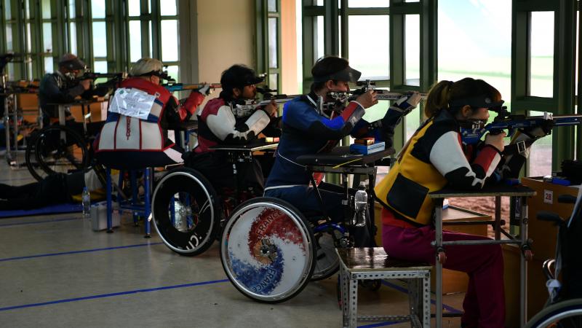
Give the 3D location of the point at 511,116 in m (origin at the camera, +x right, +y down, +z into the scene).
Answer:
(0.91, -0.20, 3.67)

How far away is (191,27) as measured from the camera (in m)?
9.21

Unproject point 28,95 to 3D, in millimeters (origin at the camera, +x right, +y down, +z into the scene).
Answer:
(-3951, -1033, 13430)

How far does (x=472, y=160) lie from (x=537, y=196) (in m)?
0.33

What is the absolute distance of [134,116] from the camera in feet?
20.3

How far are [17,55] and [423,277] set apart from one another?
9.11 metres

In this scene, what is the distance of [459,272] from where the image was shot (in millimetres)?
4582

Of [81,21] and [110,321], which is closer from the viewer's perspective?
[110,321]

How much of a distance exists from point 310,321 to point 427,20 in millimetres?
2433

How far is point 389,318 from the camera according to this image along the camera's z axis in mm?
3873

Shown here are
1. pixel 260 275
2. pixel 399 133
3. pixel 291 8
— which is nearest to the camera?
pixel 260 275

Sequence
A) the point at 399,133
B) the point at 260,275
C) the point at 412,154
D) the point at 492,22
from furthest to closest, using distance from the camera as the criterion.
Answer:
the point at 399,133 > the point at 492,22 > the point at 260,275 > the point at 412,154

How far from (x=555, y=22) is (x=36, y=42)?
652 inches

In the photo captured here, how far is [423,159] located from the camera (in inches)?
143

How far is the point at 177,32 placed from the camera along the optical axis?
41.6ft

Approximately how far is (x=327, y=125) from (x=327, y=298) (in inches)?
35.8

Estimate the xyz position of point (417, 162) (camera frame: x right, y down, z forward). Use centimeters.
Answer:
(52, -1, 365)

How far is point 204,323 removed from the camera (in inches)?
168

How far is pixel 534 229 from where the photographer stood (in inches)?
151

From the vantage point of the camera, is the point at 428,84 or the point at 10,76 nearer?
the point at 428,84

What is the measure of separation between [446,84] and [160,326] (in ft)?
5.73

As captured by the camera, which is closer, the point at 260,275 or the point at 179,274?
the point at 260,275

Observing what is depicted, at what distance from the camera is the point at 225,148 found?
17.5 feet
